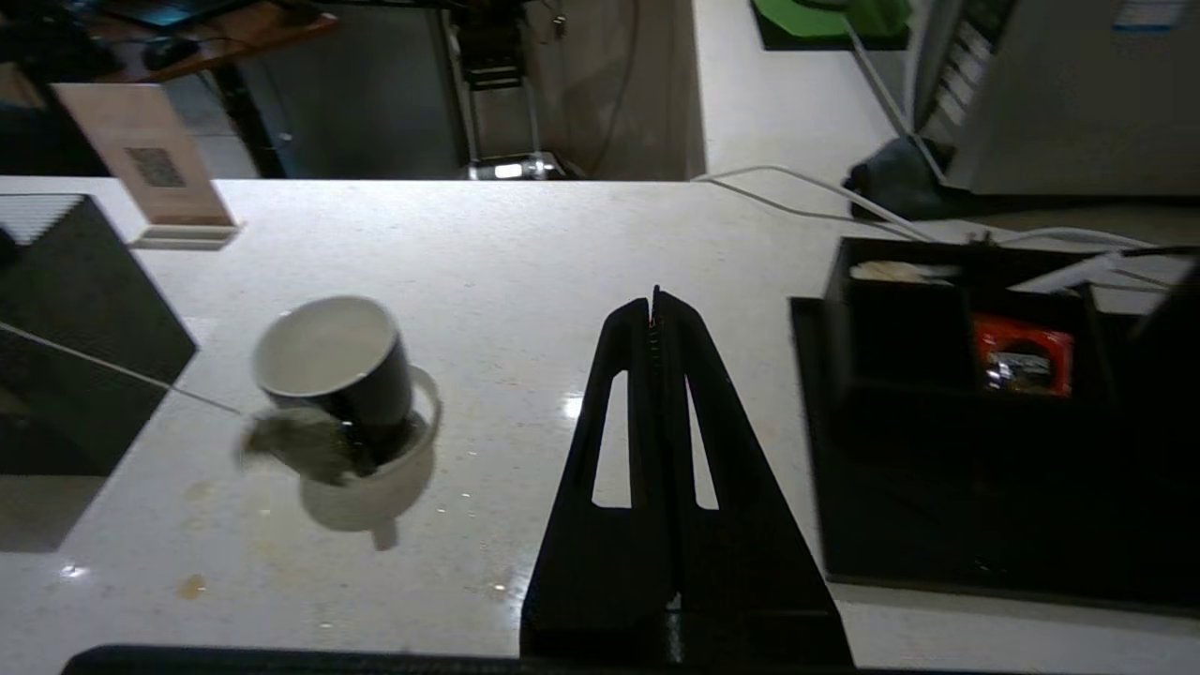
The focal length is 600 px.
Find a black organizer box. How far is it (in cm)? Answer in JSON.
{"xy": [900, 329], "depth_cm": 41.1}
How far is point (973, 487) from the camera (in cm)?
36.7
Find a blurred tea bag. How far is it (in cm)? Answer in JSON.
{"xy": [295, 441], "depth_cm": 38.0}
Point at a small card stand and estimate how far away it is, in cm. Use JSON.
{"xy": [160, 178], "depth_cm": 60.5}
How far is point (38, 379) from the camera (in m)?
0.383
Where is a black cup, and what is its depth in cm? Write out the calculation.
Position in the image: (333, 369)
Opposite edges: (267, 327), (411, 388)
Span in pixels = √((411 - 267)² + (388 - 327)²) = 156 px
Real span ≈ 10.0 cm
Distance = focal length · real span / span in pixels = 600 · 10.0 / 156 = 38.5 cm
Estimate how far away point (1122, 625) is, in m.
0.320
